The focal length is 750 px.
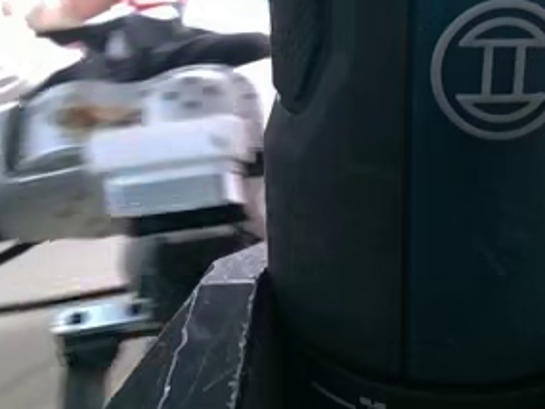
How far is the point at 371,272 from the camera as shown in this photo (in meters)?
0.067

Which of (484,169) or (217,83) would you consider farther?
(217,83)

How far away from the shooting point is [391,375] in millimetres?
70

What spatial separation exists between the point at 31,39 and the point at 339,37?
1.594 m

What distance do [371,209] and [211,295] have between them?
22mm

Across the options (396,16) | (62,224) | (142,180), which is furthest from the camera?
(62,224)

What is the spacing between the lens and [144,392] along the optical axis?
0.067 metres

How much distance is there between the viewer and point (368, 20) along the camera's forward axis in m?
0.060

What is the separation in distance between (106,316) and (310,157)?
22.7 cm

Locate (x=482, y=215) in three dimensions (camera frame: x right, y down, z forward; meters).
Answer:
(0.018, 0.001, 0.062)

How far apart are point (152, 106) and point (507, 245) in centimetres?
24.9

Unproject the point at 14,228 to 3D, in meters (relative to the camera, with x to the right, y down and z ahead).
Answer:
(-0.105, 0.010, 0.329)

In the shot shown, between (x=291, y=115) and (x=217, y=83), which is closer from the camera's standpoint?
(x=291, y=115)

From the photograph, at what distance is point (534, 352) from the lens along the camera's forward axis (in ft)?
0.220

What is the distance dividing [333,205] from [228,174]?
188 millimetres

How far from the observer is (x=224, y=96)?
302 mm

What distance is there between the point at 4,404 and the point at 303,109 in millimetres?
348

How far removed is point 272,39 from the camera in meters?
0.068

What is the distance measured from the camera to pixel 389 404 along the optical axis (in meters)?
0.071

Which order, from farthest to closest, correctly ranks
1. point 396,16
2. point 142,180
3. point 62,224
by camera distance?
point 62,224
point 142,180
point 396,16

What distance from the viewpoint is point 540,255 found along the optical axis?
0.208 ft

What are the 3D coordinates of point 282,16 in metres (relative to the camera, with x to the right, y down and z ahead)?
(0.001, -0.017, 0.067)

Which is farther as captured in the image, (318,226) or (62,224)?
(62,224)
